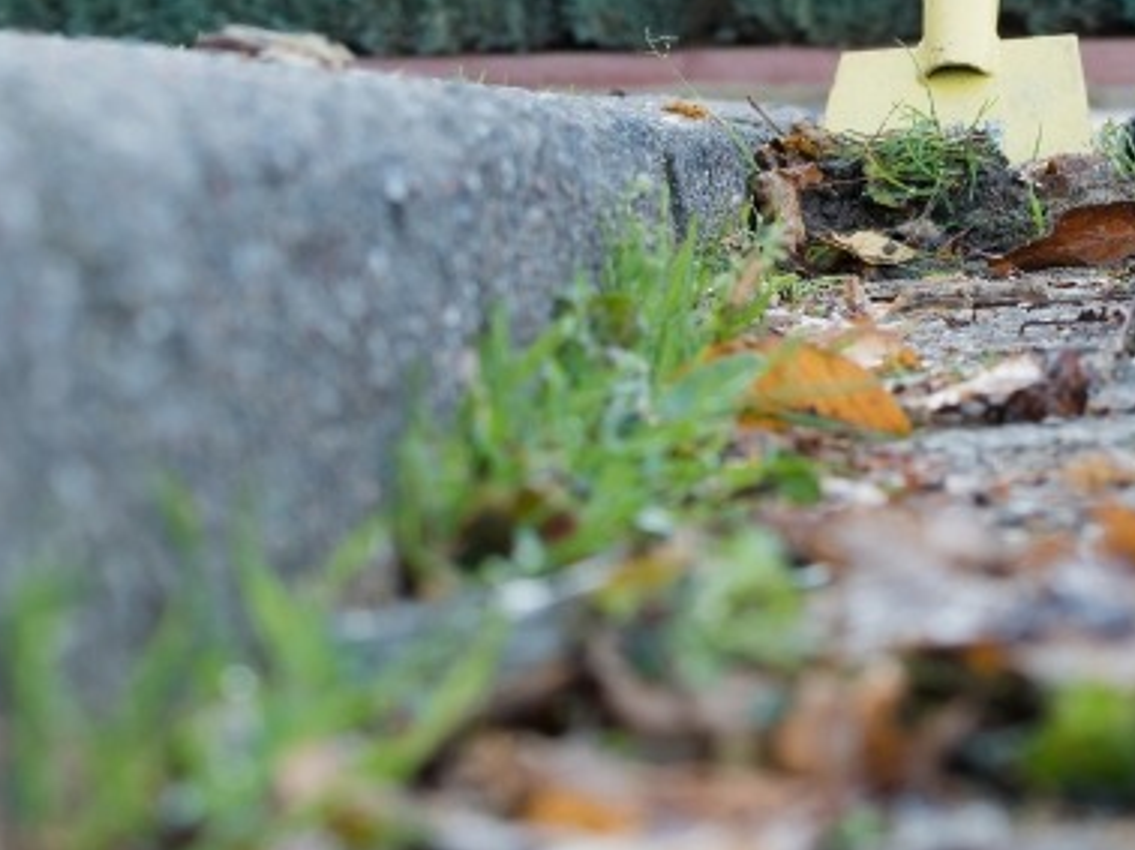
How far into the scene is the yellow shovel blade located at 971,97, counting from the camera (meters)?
Approximately 2.30 m.
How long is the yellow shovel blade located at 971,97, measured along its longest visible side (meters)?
Approximately 0.15 m.
